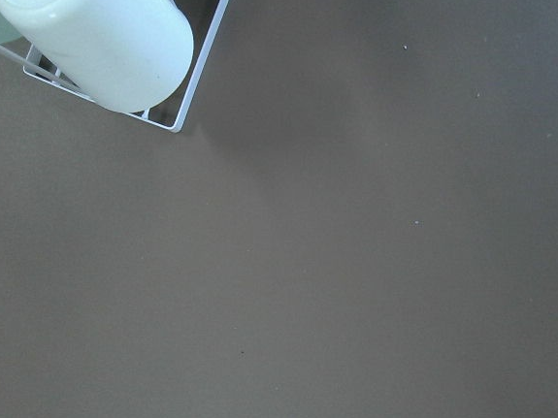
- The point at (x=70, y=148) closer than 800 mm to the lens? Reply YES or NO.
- YES
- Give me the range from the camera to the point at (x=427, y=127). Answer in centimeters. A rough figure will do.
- 35 cm
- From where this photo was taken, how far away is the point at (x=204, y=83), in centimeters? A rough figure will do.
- 36 cm
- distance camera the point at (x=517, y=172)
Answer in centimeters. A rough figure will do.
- 34 cm
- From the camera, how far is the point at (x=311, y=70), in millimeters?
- 354 mm
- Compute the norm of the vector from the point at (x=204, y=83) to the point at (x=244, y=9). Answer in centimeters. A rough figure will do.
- 7 cm
